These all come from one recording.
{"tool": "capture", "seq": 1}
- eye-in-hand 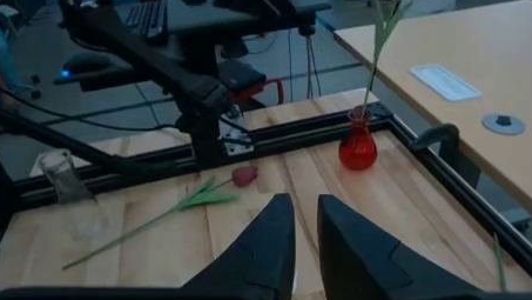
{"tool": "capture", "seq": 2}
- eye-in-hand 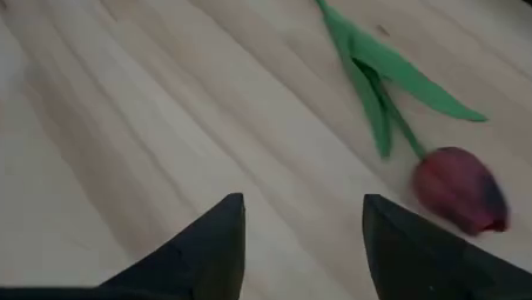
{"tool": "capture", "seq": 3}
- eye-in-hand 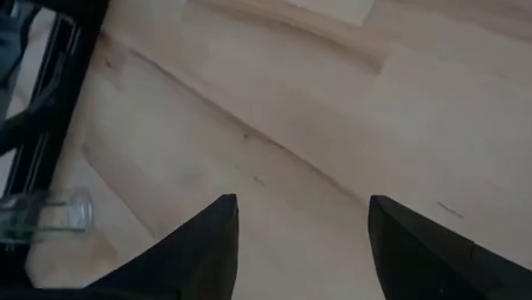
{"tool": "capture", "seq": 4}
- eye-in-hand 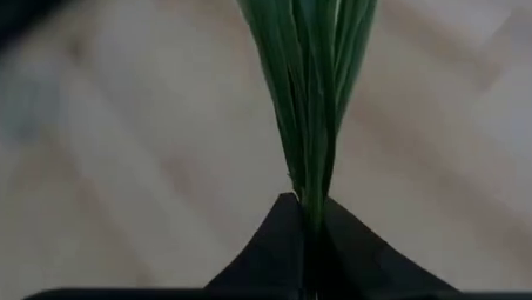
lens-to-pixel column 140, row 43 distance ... 32.3cm
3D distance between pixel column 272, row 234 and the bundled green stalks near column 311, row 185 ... 2.2cm
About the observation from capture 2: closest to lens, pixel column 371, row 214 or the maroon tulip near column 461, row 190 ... Pixel column 371, row 214
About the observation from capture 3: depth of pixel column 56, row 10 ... 40.4cm
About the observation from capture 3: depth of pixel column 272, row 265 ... 27.0cm
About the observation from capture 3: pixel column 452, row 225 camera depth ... 20.2cm
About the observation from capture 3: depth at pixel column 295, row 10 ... 27.2cm
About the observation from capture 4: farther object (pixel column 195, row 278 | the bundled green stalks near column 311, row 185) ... Pixel column 195, row 278
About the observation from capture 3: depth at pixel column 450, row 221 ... 20.3cm
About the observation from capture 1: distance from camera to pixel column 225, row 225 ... 60.6cm
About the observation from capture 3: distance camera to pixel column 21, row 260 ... 50.8cm
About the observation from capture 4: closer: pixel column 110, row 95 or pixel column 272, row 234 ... Pixel column 272, row 234
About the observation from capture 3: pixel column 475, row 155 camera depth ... 19.8cm
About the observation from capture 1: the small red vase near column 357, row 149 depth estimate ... 66.8cm
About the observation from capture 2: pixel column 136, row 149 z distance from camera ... 25.6cm
